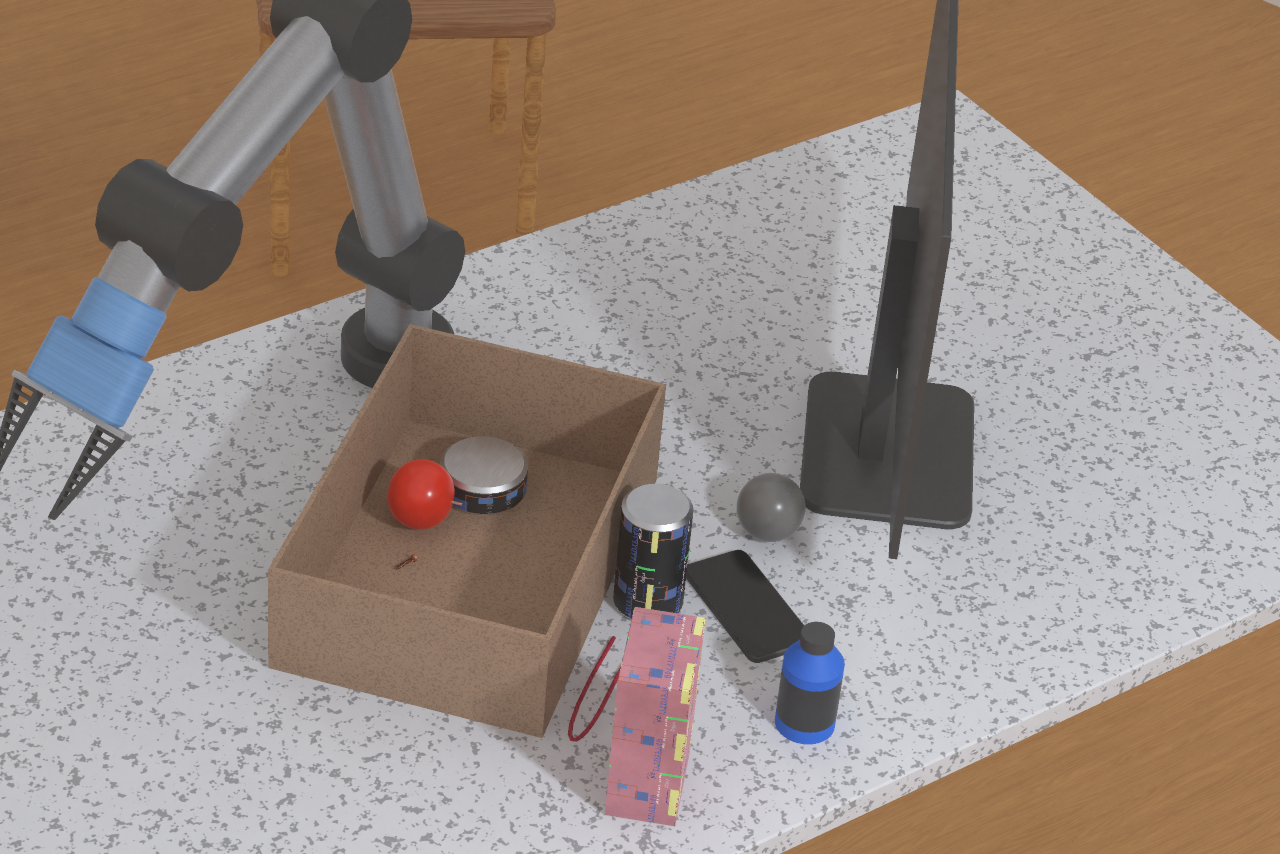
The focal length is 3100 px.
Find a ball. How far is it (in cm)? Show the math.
Position in the image: (771, 507)
Endpoints: (736, 507), (805, 507)
Apparent size = 805 − 736 = 69 px
True size ≈ 6.6 cm
Distance = focal length × true size ÷ apparent size = 3100 × 6.6 ÷ 69 = 296.5 cm
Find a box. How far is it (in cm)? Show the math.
Position in the image: (654, 716)
Endpoints: (641, 820), (666, 612)
Apparent size = √((666 − 641)² + (820 − 612)²) = 209 px
True size ≈ 18.6 cm
Distance = focal length × true size ÷ apparent size = 3100 × 18.6 ÷ 209 = 275.9 cm
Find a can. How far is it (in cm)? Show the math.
Position in the image: (653, 549)
Endpoints: (618, 549), (688, 555)
Apparent size = √((688 − 618)² + (555 − 549)²) = 70 px
True size ≈ 6.4 cm
Distance = focal length × true size ÷ apparent size = 3100 × 6.4 ÷ 70 = 283.4 cm
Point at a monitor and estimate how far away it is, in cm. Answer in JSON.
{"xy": [904, 343], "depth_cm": 296.6}
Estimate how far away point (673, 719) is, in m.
2.612
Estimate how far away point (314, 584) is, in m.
2.726
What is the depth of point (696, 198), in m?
3.427
